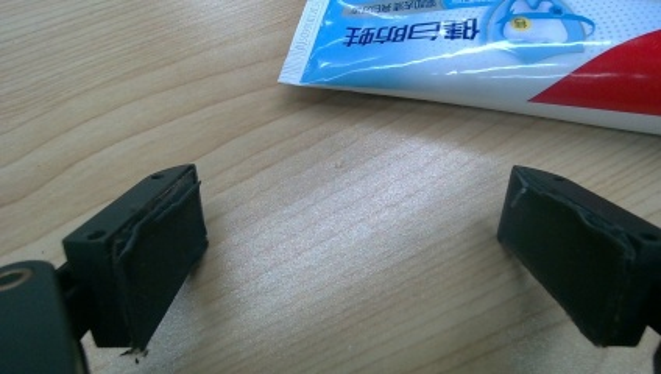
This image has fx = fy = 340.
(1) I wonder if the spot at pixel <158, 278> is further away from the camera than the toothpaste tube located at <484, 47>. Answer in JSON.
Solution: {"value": false}
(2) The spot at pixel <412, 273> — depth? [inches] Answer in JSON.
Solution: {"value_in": 3.8}
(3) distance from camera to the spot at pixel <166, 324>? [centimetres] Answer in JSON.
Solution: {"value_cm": 9.1}
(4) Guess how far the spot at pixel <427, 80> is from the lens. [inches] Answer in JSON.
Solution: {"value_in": 4.1}
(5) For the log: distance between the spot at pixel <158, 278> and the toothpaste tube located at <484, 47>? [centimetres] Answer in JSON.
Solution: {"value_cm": 10.7}
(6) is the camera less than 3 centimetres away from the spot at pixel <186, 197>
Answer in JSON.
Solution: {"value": false}
